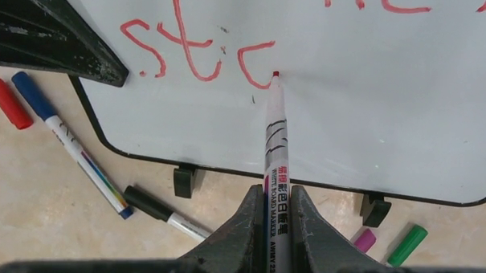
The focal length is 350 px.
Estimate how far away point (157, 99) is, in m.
0.215
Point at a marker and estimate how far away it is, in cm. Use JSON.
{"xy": [23, 83], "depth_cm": 27.0}
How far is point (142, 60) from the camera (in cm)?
19.0
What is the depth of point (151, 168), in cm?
28.8
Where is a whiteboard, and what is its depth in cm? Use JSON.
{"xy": [447, 52], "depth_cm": 16.9}
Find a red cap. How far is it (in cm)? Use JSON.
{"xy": [2, 93], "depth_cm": 27.0}
